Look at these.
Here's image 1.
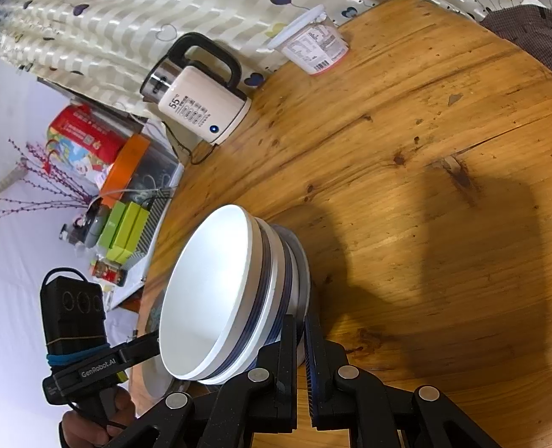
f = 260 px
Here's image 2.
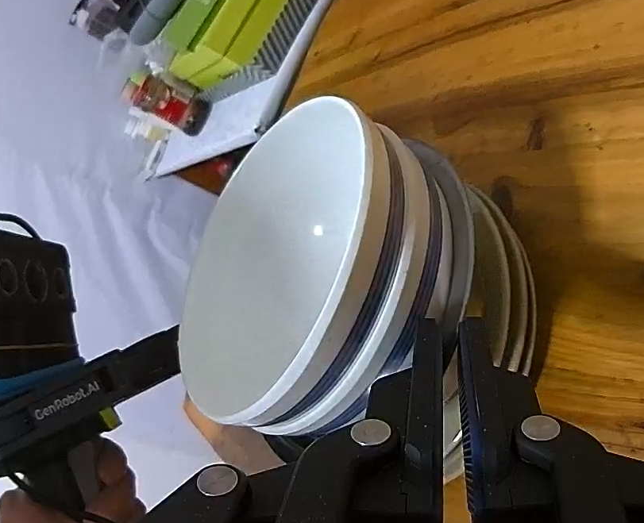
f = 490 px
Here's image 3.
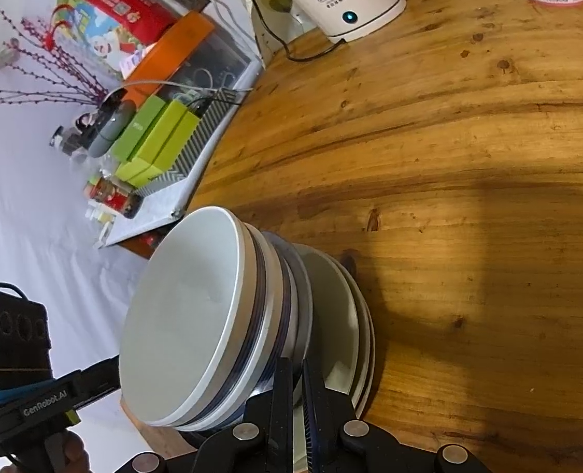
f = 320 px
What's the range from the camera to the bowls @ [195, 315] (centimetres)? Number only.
16.4
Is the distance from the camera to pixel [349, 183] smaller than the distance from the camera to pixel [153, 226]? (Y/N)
Y
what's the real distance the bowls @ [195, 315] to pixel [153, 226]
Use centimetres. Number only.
51.9
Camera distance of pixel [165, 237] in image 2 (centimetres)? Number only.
123.6
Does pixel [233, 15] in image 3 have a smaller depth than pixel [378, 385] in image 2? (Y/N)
N
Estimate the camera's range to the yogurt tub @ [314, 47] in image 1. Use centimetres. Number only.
32.1
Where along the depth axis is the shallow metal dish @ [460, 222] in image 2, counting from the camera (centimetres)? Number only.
13.4
